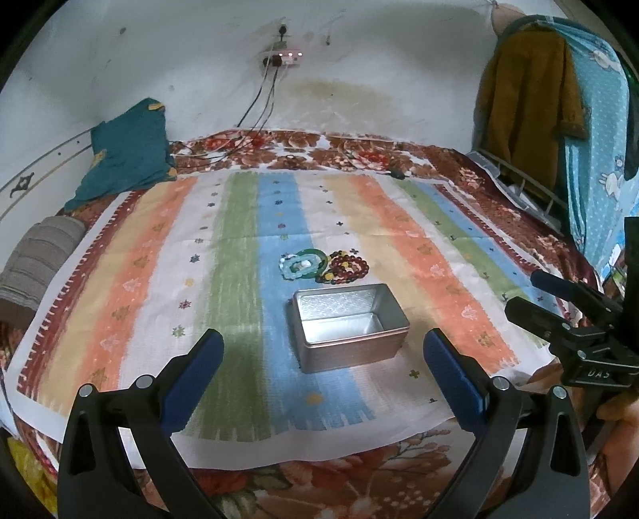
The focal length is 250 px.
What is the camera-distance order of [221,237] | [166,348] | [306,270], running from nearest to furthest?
[166,348]
[306,270]
[221,237]

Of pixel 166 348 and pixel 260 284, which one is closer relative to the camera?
pixel 166 348

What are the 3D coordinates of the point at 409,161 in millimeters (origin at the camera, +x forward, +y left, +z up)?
(1034, -403, 479)

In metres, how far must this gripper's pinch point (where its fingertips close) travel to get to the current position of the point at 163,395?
0.089

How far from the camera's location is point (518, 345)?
0.348m

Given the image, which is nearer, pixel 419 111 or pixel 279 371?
pixel 279 371

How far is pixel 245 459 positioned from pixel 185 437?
0.075m

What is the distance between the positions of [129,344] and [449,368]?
40.5 centimetres

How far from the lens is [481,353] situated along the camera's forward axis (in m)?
0.346

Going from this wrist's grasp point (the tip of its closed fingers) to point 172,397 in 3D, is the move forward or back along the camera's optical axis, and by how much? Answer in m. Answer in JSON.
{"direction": "back", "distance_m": 0.069}

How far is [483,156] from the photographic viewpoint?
3.693 feet

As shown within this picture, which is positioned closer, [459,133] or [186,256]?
[186,256]

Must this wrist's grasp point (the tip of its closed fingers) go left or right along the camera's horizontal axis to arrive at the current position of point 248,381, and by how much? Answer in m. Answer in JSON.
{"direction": "left", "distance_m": 0.097}

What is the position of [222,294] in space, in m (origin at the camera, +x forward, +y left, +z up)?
(0.388, 0.171, -0.053)

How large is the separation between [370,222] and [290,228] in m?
0.209

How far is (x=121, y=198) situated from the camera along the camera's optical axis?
0.598m

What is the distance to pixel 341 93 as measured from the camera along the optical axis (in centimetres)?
95.5

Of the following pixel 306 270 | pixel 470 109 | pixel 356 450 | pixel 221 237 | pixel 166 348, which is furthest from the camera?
pixel 470 109

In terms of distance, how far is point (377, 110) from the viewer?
3.390 ft

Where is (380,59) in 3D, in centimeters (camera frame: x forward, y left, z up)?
(84.9, -26.7, 97.3)

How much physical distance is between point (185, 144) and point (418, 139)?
1.188 m

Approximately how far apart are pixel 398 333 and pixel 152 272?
450 millimetres

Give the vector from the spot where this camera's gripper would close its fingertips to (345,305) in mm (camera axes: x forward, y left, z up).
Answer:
(244, -34, -30)

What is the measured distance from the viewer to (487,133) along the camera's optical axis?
1019 millimetres

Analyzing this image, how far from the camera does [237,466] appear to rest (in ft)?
0.582

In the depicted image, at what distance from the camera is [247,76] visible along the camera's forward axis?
81.7cm

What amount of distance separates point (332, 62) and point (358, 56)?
0.135 metres
